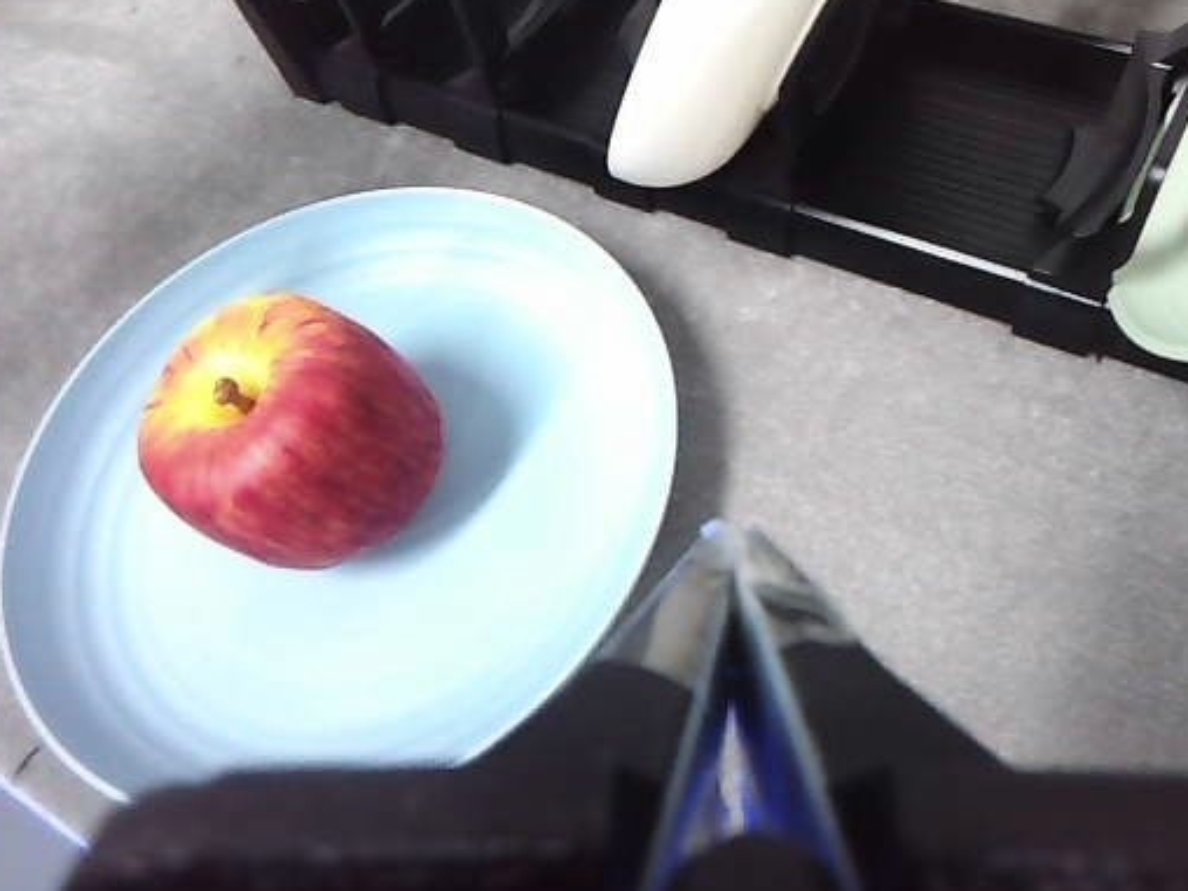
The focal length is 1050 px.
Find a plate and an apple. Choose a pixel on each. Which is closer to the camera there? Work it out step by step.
Plate: at (171, 660), depth ≈ 30.0 cm
Apple: at (291, 438), depth ≈ 26.1 cm
Comparison: 26.1 < 30.0
Answer: apple
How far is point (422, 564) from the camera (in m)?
0.307
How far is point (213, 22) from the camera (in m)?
0.455
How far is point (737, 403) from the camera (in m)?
0.328
